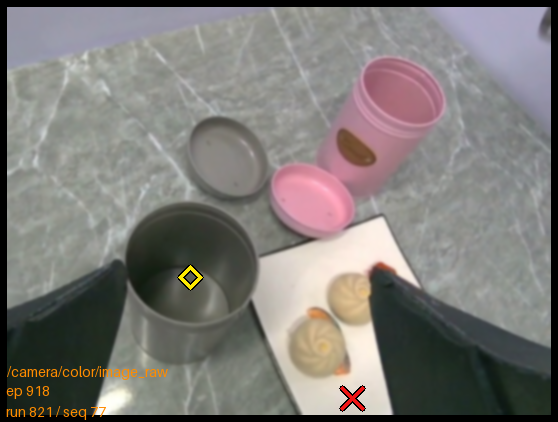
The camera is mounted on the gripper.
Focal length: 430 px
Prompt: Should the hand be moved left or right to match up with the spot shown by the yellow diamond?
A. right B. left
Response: B

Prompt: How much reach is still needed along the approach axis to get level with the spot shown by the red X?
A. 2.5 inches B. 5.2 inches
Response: A

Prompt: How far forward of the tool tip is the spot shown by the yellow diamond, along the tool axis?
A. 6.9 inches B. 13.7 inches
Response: A

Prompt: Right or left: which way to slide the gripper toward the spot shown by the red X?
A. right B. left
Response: A

